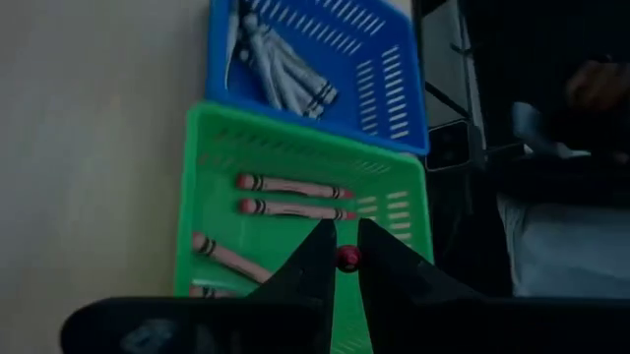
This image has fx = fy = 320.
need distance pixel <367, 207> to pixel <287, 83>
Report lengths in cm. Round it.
Approximately 10 cm

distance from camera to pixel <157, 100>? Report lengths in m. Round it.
Approximately 0.17 m

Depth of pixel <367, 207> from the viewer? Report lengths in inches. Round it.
Approximately 9 in

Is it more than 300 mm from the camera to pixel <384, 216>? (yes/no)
No

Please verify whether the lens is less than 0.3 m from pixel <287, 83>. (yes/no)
Yes

